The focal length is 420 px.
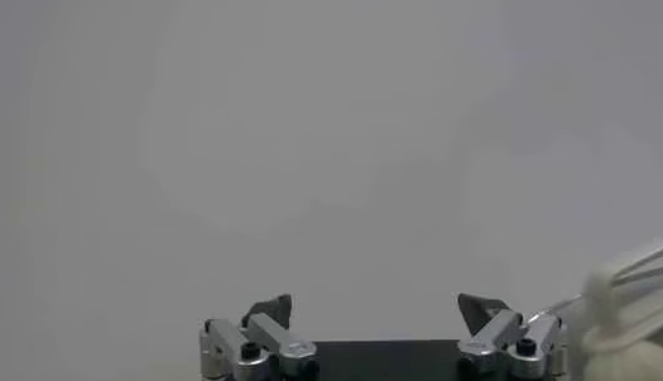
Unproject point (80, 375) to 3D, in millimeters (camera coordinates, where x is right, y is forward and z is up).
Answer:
(-283, 472, -208)

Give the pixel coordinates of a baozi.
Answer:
[634,380]

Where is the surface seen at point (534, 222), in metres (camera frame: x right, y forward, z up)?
(0.245, 0.484, -0.039)

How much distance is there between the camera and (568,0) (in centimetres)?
52.4

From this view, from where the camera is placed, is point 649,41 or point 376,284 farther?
point 649,41

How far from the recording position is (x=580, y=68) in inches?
20.15

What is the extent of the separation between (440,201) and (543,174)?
13.3 cm

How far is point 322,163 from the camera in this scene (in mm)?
499

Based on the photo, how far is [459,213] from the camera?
1.600 feet

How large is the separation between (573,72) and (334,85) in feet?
0.998

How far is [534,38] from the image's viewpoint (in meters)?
0.517

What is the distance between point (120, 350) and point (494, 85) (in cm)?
54.2

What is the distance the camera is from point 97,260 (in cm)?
48.8

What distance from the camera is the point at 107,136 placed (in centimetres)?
50.5

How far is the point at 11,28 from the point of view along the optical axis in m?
0.522

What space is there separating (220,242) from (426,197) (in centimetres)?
24.8
